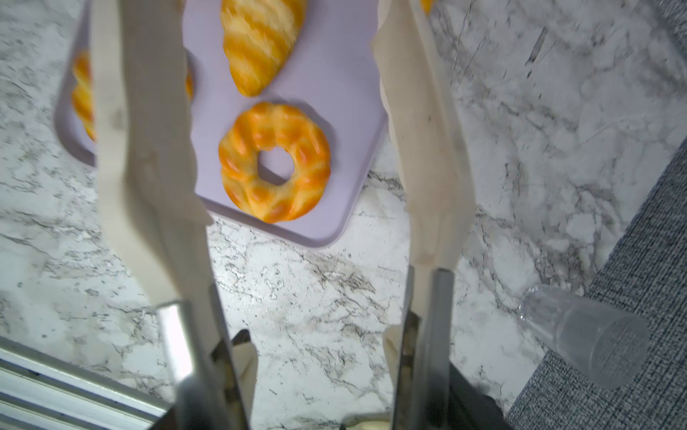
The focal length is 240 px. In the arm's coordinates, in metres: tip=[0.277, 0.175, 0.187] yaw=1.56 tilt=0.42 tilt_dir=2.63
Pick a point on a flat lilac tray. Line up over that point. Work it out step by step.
Flat lilac tray: pixel (334, 67)
Where the gripper would land: (298, 241)
Gap right in the image ≈ 0.038 m
Gap up in the image ≈ 0.165 m
Image right, in the arm's axes = (cos(yaw), sin(yaw)) = (cos(1.56), sin(1.56)) = (0.011, 1.000)
Image up, in the arm's axes = (-sin(yaw), cos(yaw)) = (-1.000, 0.011)
Move = gap right * image right + gap up * image up = 0.038 * (0.011, 1.000) + 0.165 * (-1.000, 0.011) = (-0.165, 0.040) m
New position = tip + move = (0.277, 0.175) + (-0.165, 0.040) = (0.112, 0.215) m
Distance to move = sqrt((-0.165)^2 + 0.040^2) = 0.170 m
Lined up to begin with (within 0.02 m)? 0.170 >= 0.02, so no
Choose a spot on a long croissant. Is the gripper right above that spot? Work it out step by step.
Long croissant: pixel (260, 41)
Where the gripper would land: (298, 241)
Gap right in the image ≈ -0.031 m
Gap up in the image ≈ 0.166 m
Image right, in the arm's axes = (cos(yaw), sin(yaw)) = (cos(1.56), sin(1.56)) = (0.011, 1.000)
Image up, in the arm's axes = (-sin(yaw), cos(yaw)) = (-1.000, 0.011)
Move = gap right * image right + gap up * image up = -0.031 * (0.011, 1.000) + 0.166 * (-1.000, 0.011) = (-0.166, -0.029) m
New position = tip + move = (0.277, 0.175) + (-0.166, -0.029) = (0.111, 0.146) m
Distance to move = sqrt((-0.166)^2 + (-0.029)^2) = 0.169 m
Lined up (within 0.02 m)? 0.169 >= 0.02, so no
